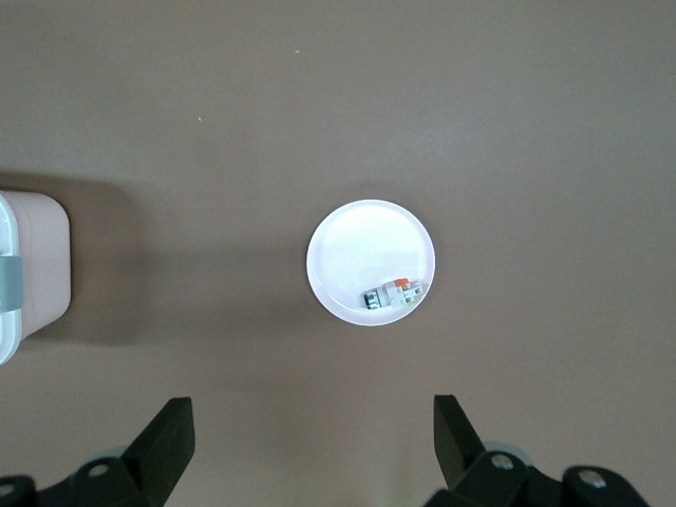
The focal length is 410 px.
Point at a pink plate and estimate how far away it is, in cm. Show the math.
Location: (354, 248)
Edges: (306, 263), (435, 263)
Size in the image = 435 − 306 = 129 px
Physical size ≈ 18.7 cm
Distance from the camera = focal length × physical size / size in the image = 410 × 18.7 / 129 = 59.4 cm
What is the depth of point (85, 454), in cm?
66.8
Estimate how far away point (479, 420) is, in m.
0.636
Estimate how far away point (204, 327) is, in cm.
62.9
